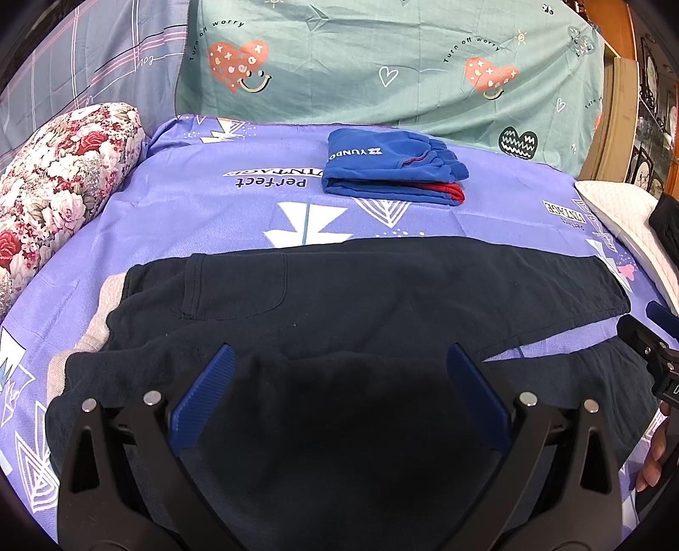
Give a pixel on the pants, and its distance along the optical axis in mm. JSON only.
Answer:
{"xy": [382, 296], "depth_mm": 213}

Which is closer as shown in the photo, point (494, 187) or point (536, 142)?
point (494, 187)

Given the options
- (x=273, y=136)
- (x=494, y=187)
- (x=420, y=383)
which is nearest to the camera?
(x=420, y=383)

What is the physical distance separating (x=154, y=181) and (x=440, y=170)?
18.71 inches

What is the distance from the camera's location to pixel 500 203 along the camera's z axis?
380 millimetres

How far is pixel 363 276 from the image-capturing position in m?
0.223

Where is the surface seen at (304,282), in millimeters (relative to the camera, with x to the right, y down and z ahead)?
(-28, 10, 213)

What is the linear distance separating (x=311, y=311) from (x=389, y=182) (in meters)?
0.229

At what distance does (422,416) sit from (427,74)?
627mm

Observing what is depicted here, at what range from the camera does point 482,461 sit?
110 millimetres

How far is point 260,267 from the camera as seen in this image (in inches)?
8.47

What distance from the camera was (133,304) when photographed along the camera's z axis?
6.45 inches

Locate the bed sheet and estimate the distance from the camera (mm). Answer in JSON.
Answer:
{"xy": [211, 203], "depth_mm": 316}

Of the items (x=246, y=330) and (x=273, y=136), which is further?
(x=273, y=136)

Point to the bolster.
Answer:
[54, 178]

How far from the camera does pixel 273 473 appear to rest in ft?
0.346

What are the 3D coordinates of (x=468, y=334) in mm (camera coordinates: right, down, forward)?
(107, 53, 193)

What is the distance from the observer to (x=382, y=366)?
0.525 ft

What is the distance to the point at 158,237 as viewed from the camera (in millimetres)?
272

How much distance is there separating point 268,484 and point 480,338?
0.616ft
